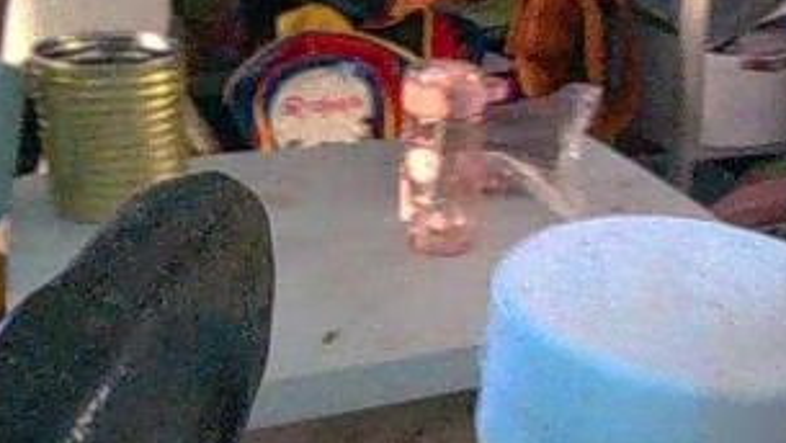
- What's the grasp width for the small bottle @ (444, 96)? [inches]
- 3.0 inches
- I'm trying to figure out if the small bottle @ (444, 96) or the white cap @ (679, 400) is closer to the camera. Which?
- the white cap
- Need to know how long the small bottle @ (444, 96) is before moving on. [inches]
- 7.4 inches
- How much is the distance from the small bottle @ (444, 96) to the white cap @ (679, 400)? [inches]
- 35.7 inches
